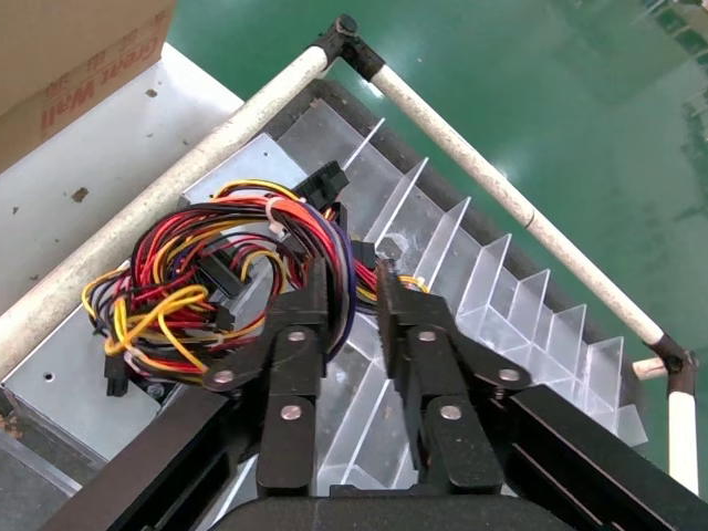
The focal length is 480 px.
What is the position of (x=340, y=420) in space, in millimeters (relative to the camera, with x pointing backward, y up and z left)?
(-489, -158, 15)

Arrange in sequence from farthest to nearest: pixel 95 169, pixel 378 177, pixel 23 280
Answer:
pixel 378 177
pixel 95 169
pixel 23 280

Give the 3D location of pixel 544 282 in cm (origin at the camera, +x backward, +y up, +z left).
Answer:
(-67.0, -2.3, -25.7)

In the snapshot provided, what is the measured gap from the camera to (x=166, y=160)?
1.921 feet

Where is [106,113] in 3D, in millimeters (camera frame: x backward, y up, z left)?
(-564, 184, 300)

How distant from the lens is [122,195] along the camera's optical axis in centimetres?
53.5

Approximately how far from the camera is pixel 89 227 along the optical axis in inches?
19.77

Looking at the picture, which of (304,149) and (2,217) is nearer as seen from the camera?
(2,217)

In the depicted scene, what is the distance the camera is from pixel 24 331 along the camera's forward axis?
0.929 ft

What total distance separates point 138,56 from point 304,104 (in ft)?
0.684

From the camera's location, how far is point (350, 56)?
58.1cm

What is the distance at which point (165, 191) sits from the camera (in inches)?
14.94

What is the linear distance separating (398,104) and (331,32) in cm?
11.6

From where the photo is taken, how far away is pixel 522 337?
63.6cm

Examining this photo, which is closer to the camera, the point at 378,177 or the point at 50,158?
the point at 50,158

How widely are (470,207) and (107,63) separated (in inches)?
18.83

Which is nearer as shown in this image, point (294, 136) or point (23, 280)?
point (23, 280)

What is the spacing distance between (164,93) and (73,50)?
0.236 metres

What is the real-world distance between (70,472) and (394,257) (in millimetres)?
385

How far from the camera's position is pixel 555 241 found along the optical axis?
65.6 cm

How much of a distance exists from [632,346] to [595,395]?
18.2cm

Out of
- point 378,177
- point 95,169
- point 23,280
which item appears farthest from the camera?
point 378,177

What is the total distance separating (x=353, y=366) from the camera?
52.7 centimetres
